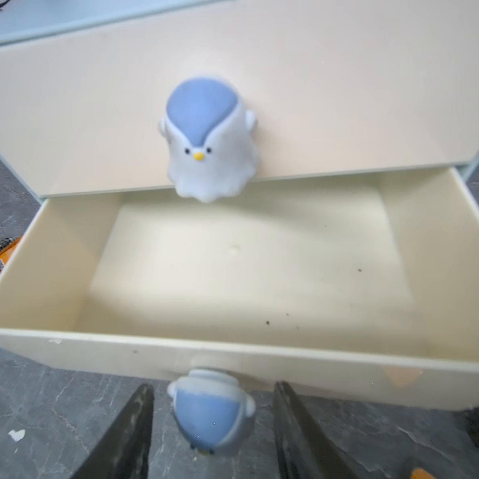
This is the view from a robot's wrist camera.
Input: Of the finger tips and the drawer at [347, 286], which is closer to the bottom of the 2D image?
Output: The finger tips are nearer the bottom of the 2D image than the drawer at [347, 286].
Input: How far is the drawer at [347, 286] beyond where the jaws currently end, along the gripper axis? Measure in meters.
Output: 0.042 meters along the approach axis.
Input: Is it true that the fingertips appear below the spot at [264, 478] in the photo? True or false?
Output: False.
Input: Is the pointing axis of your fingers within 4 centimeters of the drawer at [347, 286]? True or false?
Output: False
